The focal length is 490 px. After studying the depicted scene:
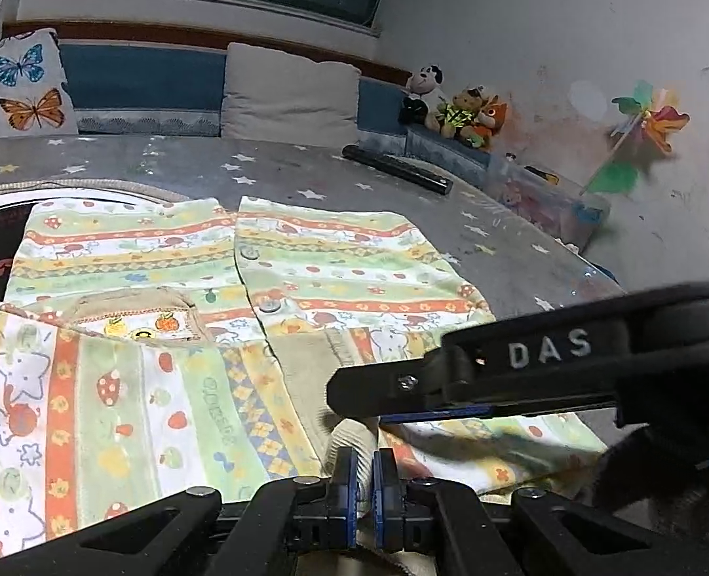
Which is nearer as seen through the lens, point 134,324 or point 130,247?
point 134,324

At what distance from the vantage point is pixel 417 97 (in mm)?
2288

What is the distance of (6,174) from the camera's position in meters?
0.375

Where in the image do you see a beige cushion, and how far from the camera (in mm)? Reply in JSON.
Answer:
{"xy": [289, 94], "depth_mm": 1826}

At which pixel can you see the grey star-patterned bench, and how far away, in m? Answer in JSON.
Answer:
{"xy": [295, 169], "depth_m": 0.572}

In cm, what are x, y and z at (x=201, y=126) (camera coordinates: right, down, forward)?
(-60.4, -65.3, 180.0)

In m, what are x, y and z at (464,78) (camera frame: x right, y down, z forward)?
(0.530, -1.039, 2.195)

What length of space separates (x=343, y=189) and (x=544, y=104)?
1.650 meters

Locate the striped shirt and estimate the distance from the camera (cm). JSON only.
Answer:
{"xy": [112, 405], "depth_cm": 17.0}

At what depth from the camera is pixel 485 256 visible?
48.3 centimetres

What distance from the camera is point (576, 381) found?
0.104 metres

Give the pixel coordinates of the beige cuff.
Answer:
(354, 438)

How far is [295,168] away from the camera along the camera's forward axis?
58.2cm

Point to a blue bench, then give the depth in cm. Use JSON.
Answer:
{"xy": [132, 76], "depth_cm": 159.0}

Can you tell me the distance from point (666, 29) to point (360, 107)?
1353 millimetres

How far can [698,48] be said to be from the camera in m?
1.231

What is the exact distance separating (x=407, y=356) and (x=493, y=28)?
2.258 m

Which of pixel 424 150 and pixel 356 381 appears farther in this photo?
pixel 424 150

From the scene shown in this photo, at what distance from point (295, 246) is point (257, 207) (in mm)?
72

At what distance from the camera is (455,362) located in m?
0.127

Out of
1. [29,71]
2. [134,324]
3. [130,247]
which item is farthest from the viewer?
[29,71]

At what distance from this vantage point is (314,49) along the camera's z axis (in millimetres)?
2414
